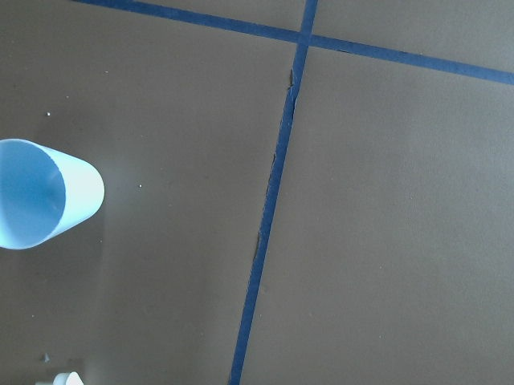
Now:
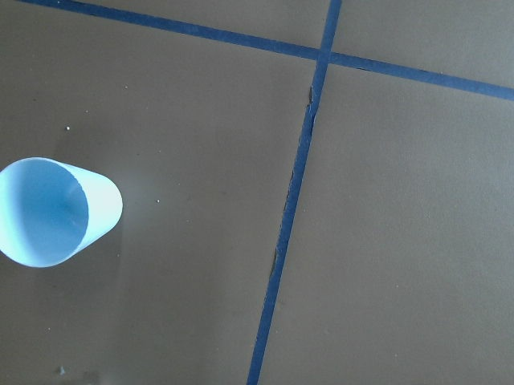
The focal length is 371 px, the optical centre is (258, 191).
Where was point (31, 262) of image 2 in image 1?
[8, 244]
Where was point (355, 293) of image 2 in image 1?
[338, 276]
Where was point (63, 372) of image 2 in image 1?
[47, 360]
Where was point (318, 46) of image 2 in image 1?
[298, 29]
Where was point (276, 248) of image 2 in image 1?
[259, 231]
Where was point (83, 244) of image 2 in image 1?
[60, 227]
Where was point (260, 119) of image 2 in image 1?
[241, 103]
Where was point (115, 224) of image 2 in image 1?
[97, 210]
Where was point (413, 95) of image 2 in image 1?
[393, 77]
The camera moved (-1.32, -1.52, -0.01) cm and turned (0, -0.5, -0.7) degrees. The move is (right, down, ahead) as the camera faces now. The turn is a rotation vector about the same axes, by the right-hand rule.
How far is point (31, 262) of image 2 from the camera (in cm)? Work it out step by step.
Match in image 1: (8, 244)
Lens distortion: small
Without the rotation = (8, 244) rotated by (0, 0.5, 0.7) degrees = (12, 241)
Shift in y = 241 - 262 = -21 px
Pixels from centre = 241 - 191 = 50 px
Depth = (focal length * move down - pixels from centre * move ahead) / shift = (371 * (-1.52) - 50 * (-0.01)) / (-21) = (-563.92 - (-0.5)) / (-21) = -563.42 / (-21) = 26.8 cm
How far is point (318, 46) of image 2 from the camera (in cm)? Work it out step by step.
Match in image 1: (298, 29)
Lens distortion: small
Without the rotation = (298, 29) rotated by (0, 0.5, 0.7) degrees = (303, 29)
Shift in y = 29 - 46 = -17 px
Pixels from centre = 29 - 191 = -162 px
Depth = (focal length * move down - pixels from centre * move ahead) / shift = (371 * (-1.52) - (-162) * (-0.01)) / (-17) = (-563.92 - 1.62) / (-17) = -565.54 / (-17) = 33.3 cm
